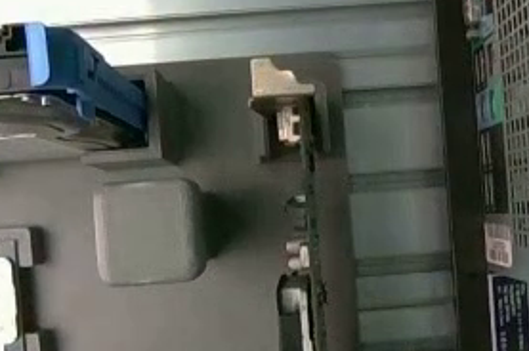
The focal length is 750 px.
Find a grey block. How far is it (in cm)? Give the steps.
Pixel: (146, 220)
Opposite edges: (95, 236), (202, 227)
Span in pixels = √((202 − 95)² + (236 − 227)²) = 107 px
True span ≈ 3.0 cm
Distance from the camera = focal length × true span ÷ span in pixels = 750 × 3.0 ÷ 107 = 21.0 cm
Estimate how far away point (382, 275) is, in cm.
35.7
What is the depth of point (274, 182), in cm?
35.0
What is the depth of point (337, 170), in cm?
35.0
